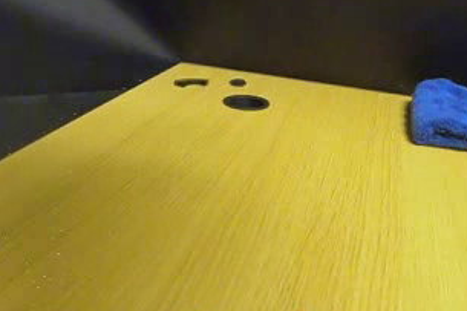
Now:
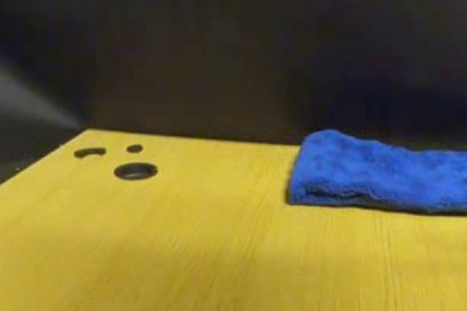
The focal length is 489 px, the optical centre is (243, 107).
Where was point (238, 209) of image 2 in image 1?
[362, 145]
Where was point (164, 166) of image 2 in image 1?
[275, 99]
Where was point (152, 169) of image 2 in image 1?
[262, 102]
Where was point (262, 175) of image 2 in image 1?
[379, 115]
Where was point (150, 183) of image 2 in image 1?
[263, 114]
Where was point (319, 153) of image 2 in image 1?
[437, 98]
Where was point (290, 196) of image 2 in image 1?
[413, 137]
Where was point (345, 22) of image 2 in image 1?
out of view
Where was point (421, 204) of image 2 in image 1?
out of view
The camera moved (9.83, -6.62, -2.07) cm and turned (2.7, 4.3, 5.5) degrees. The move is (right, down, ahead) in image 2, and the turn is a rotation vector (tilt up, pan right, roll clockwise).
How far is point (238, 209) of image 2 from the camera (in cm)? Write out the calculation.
Same point in image 1: (362, 145)
Lens distortion: too large to triangulate
Depth ≈ 51.7 cm
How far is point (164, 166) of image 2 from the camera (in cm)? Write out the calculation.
Same point in image 1: (275, 99)
Lens distortion: too large to triangulate
Depth ≈ 63.3 cm
